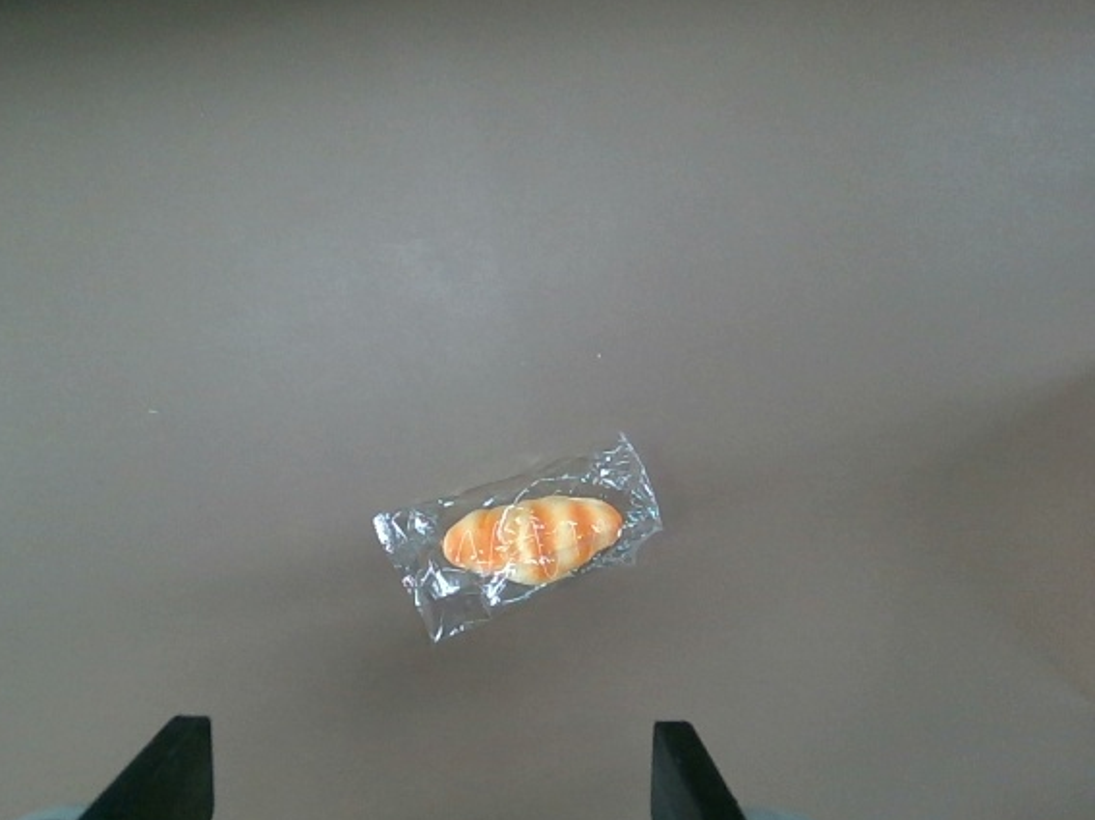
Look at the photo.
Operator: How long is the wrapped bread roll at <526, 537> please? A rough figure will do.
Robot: The overall length of the wrapped bread roll at <526, 537> works out to 133 mm.
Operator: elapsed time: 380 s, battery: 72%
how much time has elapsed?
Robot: 380 s
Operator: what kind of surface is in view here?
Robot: it's a plain, smooth grey-brown surface with a soft sheen in places.
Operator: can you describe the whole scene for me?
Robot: a small orange and cream bread-shaped item sealed in clear, shiny plastic lies on a plain grey-brown surface. two dark gripper fingers poke in from the bottom edge, and the rest of the surface is mostly empty.
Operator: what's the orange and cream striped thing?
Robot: a small croissant-like bread roll, maybe a toy
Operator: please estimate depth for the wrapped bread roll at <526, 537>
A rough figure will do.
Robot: The distance from the camera to the wrapped bread roll at <526, 537> is 554 mm.
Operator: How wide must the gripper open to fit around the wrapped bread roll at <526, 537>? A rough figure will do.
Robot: The span of the wrapped bread roll at <526, 537> from edge to edge is 64 mm.
